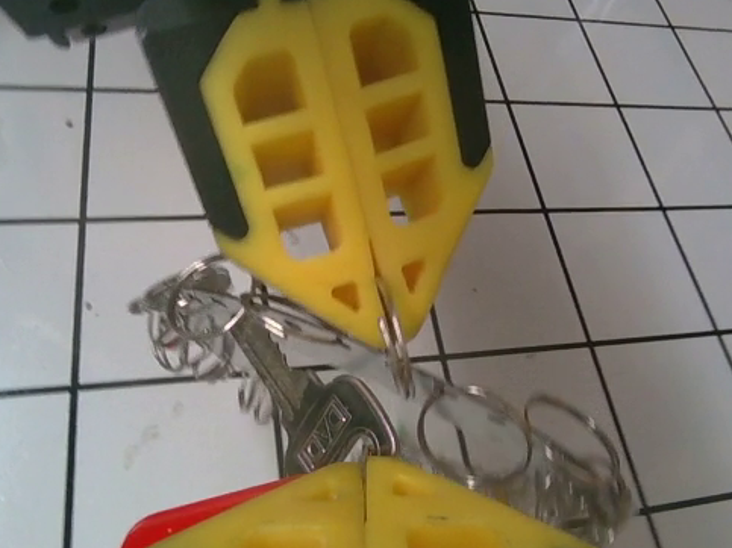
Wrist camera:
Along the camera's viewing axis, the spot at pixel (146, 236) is 343mm out.
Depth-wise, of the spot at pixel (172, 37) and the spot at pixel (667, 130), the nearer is the spot at pixel (172, 37).
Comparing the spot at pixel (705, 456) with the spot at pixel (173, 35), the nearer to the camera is the spot at pixel (173, 35).
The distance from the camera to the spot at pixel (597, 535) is 320mm.
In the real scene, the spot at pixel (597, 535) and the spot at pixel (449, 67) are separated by 302mm, point to point.
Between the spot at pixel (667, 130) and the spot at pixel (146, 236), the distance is 413mm.
